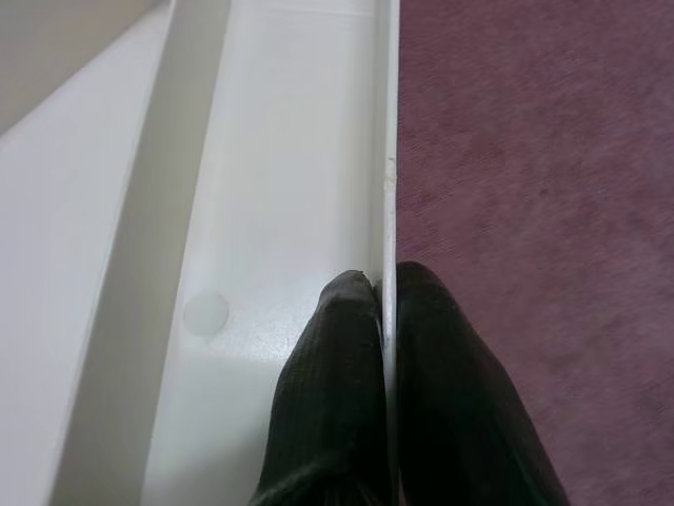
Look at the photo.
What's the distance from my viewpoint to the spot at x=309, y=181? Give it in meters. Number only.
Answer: 0.153
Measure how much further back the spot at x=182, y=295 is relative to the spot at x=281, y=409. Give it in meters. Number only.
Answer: 0.074
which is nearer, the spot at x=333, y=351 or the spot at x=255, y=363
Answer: spot at x=333, y=351
